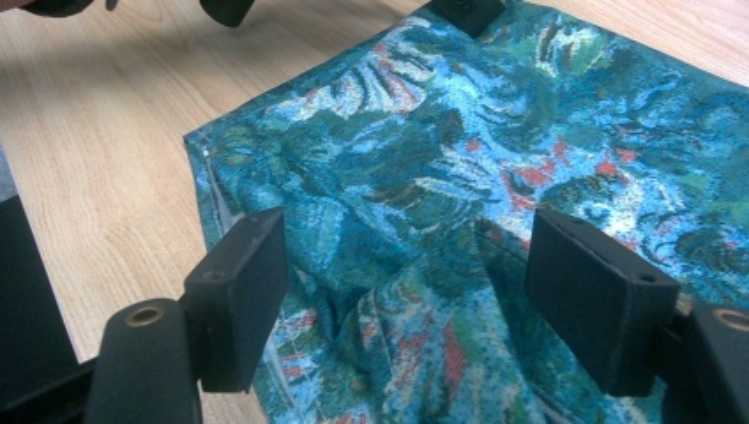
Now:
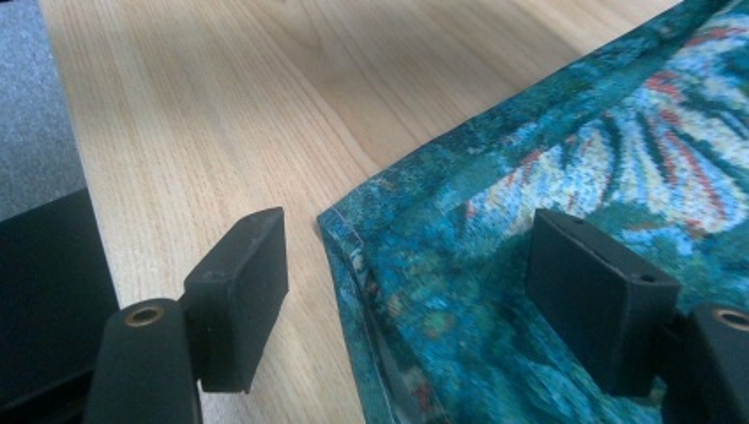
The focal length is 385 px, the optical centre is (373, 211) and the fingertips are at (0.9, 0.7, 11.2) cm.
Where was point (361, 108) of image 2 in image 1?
[212, 81]
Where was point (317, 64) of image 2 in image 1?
[182, 58]
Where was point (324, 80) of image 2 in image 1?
[186, 67]
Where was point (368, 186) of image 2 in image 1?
[219, 118]
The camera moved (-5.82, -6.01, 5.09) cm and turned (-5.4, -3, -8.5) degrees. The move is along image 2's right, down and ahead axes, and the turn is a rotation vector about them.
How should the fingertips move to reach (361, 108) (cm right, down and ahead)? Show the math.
In image 1: (212, 81)
Lens distortion: small
Without the rotation = (212, 81) rotated by (5.4, 3, 8.5) degrees = (253, 20)
Shift in x = 253 − 361 = -108 px
Pixels from centre = 253 − 373 = -120 px
Depth = (focal length × move right − pixels from centre × move ahead) / shift = (385 × (-5.82) − (-120) × 5.09) / (-108) = (-2240.7 − (-610.8)) / (-108) = -1629.9 / (-108) = 15.1 cm
Right of the camera = (x − centre x) × depth / focal length = (361 − 373) × 15.1 / 385 = -0.5 cm
Down from the camera = (y − centre y) × depth / focal length = (108 − 211) × 15.1 / 385 = -4.0 cm
From the fingertips = (right, down, depth) − fingertips = (-0.5, -4.0, 15.1) − (0.9, 0.7, 11.2) = (-1.4, -4.7, 3.9) cm
Would the fingertips close on that exact spot? no
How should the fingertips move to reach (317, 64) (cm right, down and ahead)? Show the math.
In image 1: (182, 58)
Lens distortion: small
Without the rotation = (182, 58) rotated by (5.4, 3, 8.5) degrees = (226, -8)
Shift in x = 226 − 317 = -91 px
Pixels from centre = 226 − 373 = -147 px
Depth = (focal length × move right − pixels from centre × move ahead) / shift = (385 × (-5.82) − (-147) × 5.09) / (-91) = (-2240.7 − (-748.23)) / (-91) = -1492.47 / (-91) = 16.4 cm
Right of the camera = (x − centre x) × depth / focal length = (317 − 373) × 16.4 / 385 = -2.4 cm
Down from the camera = (y − centre y) × depth / focal length = (64 − 211) × 16.4 / 385 = -6.3 cm
From the fingertips = (right, down, depth) − fingertips = (-2.4, -6.3, 16.4) − (0.9, 0.7, 11.2) = (-3.3, -7.0, 5.2) cm
Would the fingertips close on that exact spot? no
